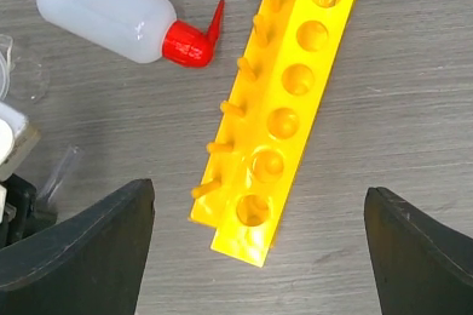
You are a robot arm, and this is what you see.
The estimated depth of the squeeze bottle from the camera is 14.8 inches.
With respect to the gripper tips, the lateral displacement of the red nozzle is 2.4 inches to the left.
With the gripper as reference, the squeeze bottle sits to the left.
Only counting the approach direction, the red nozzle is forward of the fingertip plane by 8.6 inches.
